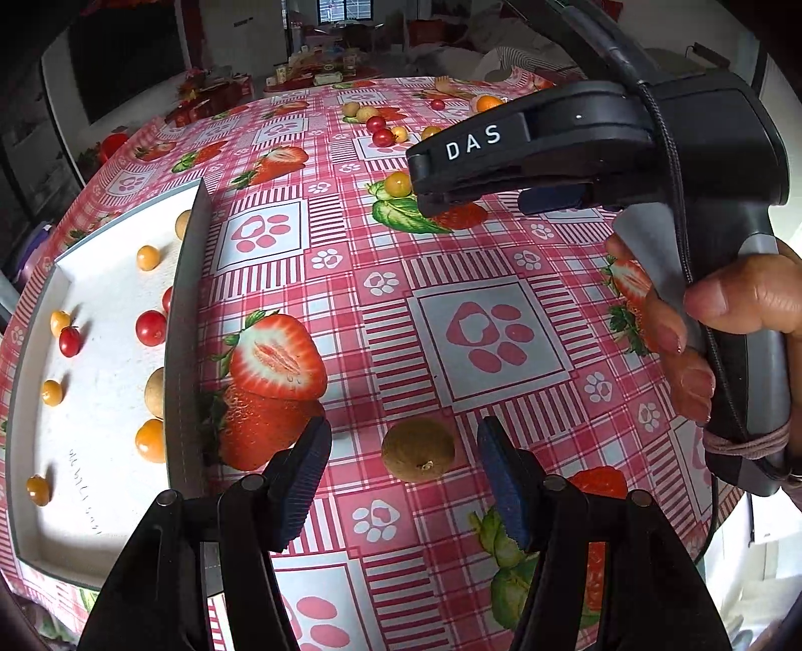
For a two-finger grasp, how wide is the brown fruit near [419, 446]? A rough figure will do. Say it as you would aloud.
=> Three centimetres.
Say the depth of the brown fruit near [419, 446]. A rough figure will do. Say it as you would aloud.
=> Eleven centimetres.
